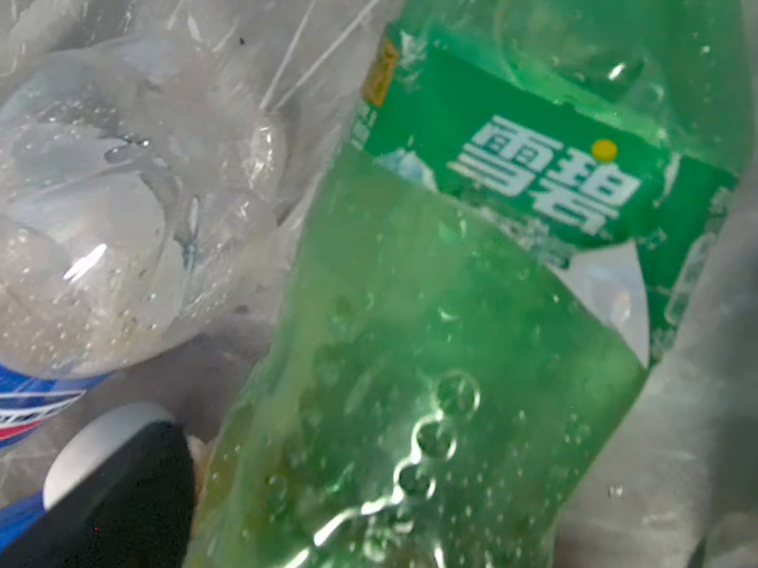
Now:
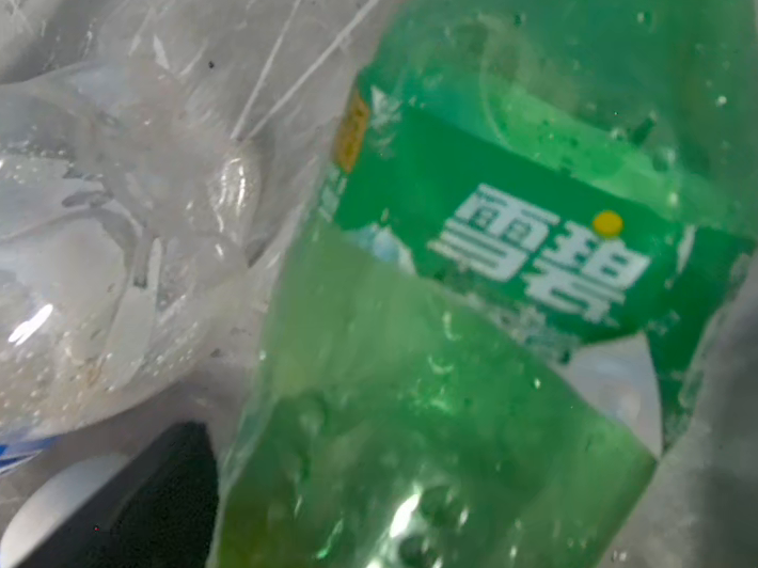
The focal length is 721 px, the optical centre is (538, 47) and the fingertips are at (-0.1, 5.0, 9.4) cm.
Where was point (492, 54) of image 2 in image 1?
[506, 5]
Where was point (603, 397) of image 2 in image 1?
[598, 301]
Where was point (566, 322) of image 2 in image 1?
[567, 233]
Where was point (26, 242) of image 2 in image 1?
[80, 190]
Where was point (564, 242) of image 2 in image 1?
[566, 165]
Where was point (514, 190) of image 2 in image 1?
[523, 121]
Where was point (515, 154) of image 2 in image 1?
[524, 91]
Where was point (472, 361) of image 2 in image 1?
[483, 267]
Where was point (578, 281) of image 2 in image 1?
[577, 198]
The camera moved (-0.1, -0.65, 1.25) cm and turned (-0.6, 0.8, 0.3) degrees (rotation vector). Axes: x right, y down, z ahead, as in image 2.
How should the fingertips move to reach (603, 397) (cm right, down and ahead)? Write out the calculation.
Same point in image 1: (598, 301)
Lens distortion: small
With the camera's turn undone = (598, 301) rotated by (0.6, -0.8, -0.3) degrees = (589, 292)
Parallax in y = 292 − 397 = -105 px
Pixels from centre = 292 − 47 = 245 px
Depth = (focal length × move down − pixels from centre × move ahead) / parallax = (721 × (-0.65) − 245 × 1.25) / (-105) = (-468.65 − 306.25) / (-105) = -774.9 / (-105) = 7.4 cm
Right of the camera ≈ 0.7 cm
Down from the camera ≈ 3.4 cm
Offset = (right, down, depth) − fingertips = (0.7, 3.4, 7.4) − (-0.1, 5.0, 9.4) = (0.8, -1.6, -2.0) cm
Would closing now pinch that exact spot? no
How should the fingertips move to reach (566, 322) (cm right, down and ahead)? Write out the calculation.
Same point in image 1: (567, 233)
Lens distortion: small
With the camera's turn undone = (567, 233) rotated by (0.6, -0.8, -0.3) degrees = (558, 225)
Parallax in y = 225 − 322 = -97 px
Pixels from centre = 225 − 47 = 178 px
Depth = (focal length × move down − pixels from centre × move ahead) / parallax = (721 × (-0.65) − 178 × 1.25) / (-97) = (-468.65 − 222.5) / (-97) = -691.15 / (-97) = 7.1 cm
Right of the camera ≈ 0.3 cm
Down from the camera ≈ 2.5 cm
Offset = (right, down, depth) − fingertips = (0.3, 2.5, 7.1) − (-0.1, 5.0, 9.4) = (0.4, -2.5, -2.3) cm
Would closing now pinch that exact spot? no
